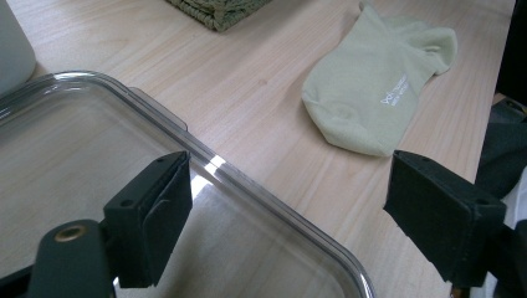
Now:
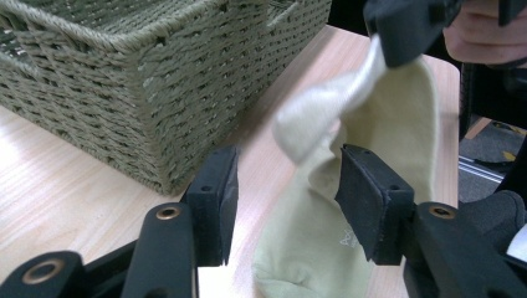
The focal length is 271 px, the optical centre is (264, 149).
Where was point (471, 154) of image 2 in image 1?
hidden
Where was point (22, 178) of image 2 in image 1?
out of view
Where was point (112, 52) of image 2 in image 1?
out of view
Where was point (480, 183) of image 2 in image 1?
hidden
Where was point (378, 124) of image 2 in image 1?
out of view
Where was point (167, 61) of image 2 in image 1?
out of view
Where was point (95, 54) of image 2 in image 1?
out of view
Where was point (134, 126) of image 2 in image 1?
out of view
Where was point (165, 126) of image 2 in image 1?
out of view
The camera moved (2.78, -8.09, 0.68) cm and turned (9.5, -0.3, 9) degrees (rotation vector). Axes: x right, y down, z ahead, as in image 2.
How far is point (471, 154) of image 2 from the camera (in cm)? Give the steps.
Match in image 1: hidden, so can't triangulate
Estimated depth ≈ 120.7 cm
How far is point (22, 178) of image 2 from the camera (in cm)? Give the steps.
Match in image 1: out of view, so can't triangulate
Estimated depth ≈ 19.9 cm
